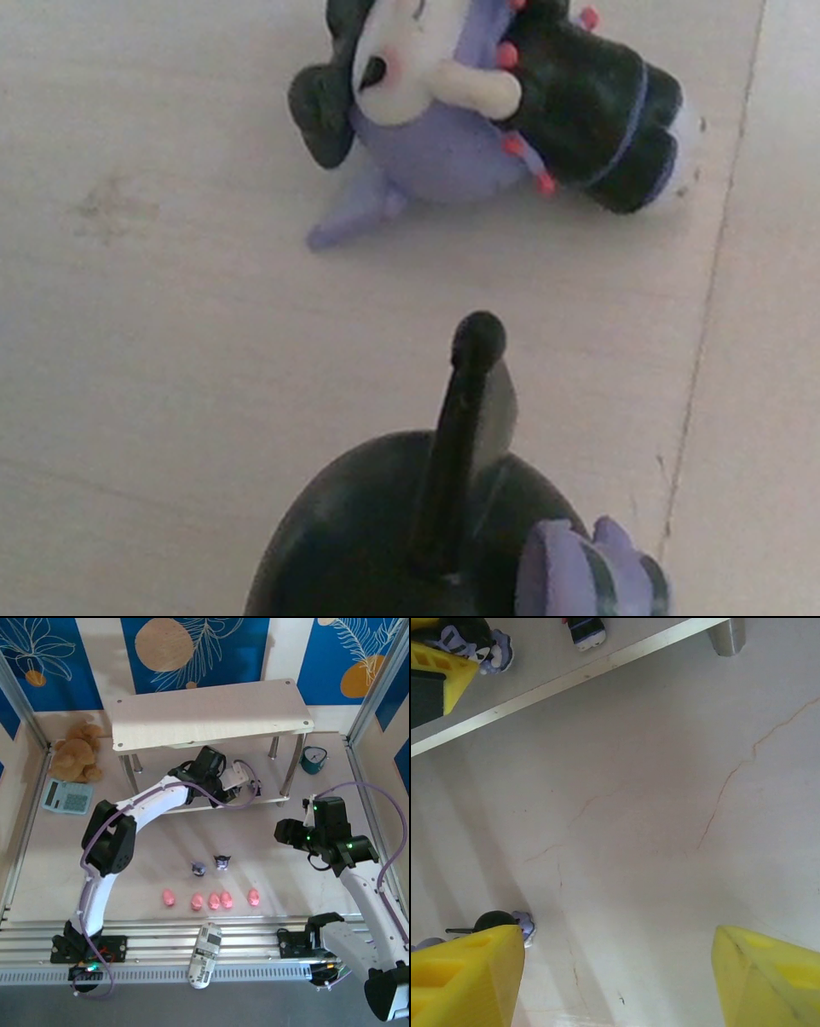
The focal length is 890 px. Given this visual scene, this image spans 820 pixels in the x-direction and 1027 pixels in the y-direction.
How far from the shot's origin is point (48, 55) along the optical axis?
18.4 centimetres

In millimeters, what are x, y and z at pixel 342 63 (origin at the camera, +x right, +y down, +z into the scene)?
(-10, -36, 133)

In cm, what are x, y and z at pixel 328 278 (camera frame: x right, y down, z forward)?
(-1.4, -0.5, 15.2)

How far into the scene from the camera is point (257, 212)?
0.160 metres

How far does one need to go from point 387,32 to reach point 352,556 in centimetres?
7.7

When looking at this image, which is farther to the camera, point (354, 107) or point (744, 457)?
point (744, 457)

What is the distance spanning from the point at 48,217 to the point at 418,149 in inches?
3.26

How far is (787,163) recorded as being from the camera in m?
0.208

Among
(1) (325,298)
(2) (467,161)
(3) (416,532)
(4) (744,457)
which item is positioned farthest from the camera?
(4) (744,457)

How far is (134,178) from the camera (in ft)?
0.554

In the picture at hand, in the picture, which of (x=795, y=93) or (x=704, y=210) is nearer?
(x=704, y=210)

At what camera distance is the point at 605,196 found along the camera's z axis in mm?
134

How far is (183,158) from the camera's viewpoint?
0.167 meters

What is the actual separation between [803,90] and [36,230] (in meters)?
0.174

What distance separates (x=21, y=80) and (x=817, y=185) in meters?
0.175

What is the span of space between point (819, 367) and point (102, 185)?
0.503 feet

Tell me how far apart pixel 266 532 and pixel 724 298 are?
0.390ft

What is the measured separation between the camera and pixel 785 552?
0.180 m

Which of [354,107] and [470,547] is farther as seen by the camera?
[354,107]

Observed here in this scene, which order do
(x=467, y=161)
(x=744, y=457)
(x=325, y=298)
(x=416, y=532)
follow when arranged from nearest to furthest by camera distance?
(x=416, y=532), (x=467, y=161), (x=325, y=298), (x=744, y=457)

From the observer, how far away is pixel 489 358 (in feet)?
0.247

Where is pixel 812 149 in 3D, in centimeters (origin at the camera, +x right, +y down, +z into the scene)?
(9.4, -3.7, 20.8)

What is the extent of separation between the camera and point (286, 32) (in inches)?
6.75
